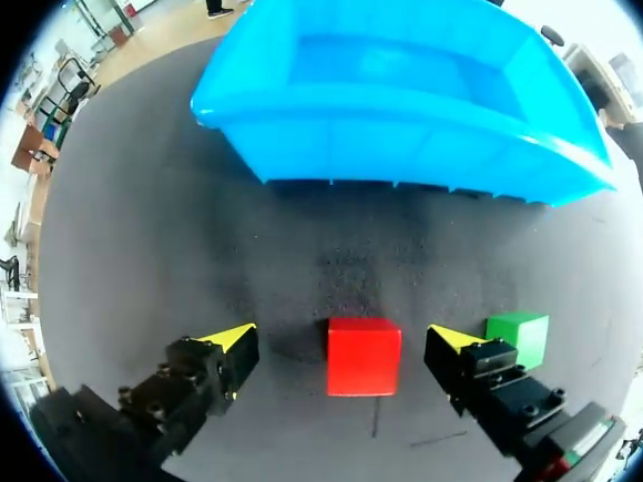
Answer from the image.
[INFO] measured depth of the red cube at x=364, y=355 (centimeters): 8.3
[INFO] 3D distance between the green cube at x=518, y=337 and the blue box at x=398, y=139 (centimeters): 11.0
[INFO] the blue box at x=398, y=139 depth value (centimeters): 7.3
[INFO] distance between the red cube at x=364, y=355 and pixel x=274, y=397 (centimeters): 6.5
[INFO] camera proximity the green cube at x=518, y=337 vs pixel x=536, y=274: green cube at x=518, y=337
[INFO] sensor-to-pixel x=378, y=243 distance (centimeters): 11.8
[INFO] farther one between pixel x=163, y=254 and pixel x=514, y=341: pixel x=163, y=254
